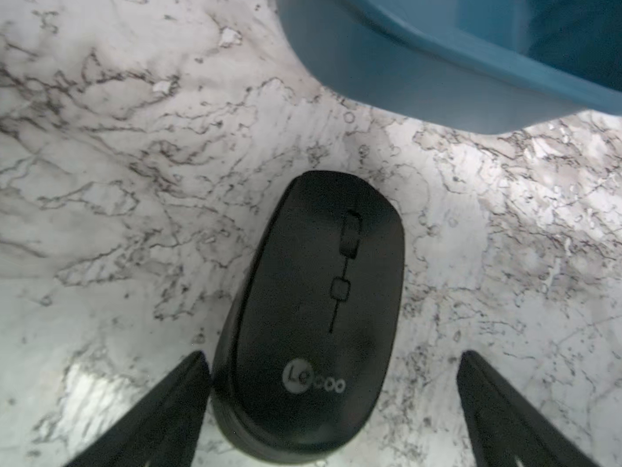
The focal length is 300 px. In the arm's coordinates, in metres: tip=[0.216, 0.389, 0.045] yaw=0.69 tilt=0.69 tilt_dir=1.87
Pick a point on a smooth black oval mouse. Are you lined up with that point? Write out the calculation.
Smooth black oval mouse: pixel (308, 383)
Spot straight below the gripper: (340, 375)
Error right in the picture ≈ -0.012 m
Error up in the picture ≈ 0.000 m
Picture right, in the arm's axes = (cos(yaw), sin(yaw)) = (cos(0.69), sin(0.69)) = (0.771, 0.637)
Picture up, in the arm's axes = (-sin(yaw), cos(yaw)) = (-0.637, 0.771)
Move = error right * picture right + error up * picture up = -0.012 * (0.771, 0.637) + 0.000 * (-0.637, 0.771) = (-0.009, -0.008) m
Goal = tip + move = (0.216, 0.389) + (-0.009, -0.008) = (0.207, 0.381) m
Distance to move = sqrt((-0.009)^2 + (-0.008)^2) = 0.012 m
Lined up (within 0.02 m)? 0.012 < 0.02, so yes
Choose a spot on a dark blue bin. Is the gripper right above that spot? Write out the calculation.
Dark blue bin: pixel (469, 46)
Spot straight below the gripper: (340, 375)
Error right in the picture ≈ 0.022 m
Error up in the picture ≈ 0.087 m
Picture right, in the arm's axes = (cos(yaw), sin(yaw)) = (cos(0.69), sin(0.69)) = (0.771, 0.637)
Picture up, in the arm's axes = (-sin(yaw), cos(yaw)) = (-0.637, 0.771)
Move = error right * picture right + error up * picture up = 0.022 * (0.771, 0.637) + 0.087 * (-0.637, 0.771) = (-0.038, 0.081) m
Goal = tip + move = (0.216, 0.389) + (-0.038, 0.081) = (0.178, 0.470) m
Distance to move = sqrt((-0.038)^2 + 0.081^2) = 0.089 m
Lined up (within 0.02 m)? 0.089 >= 0.02, so no
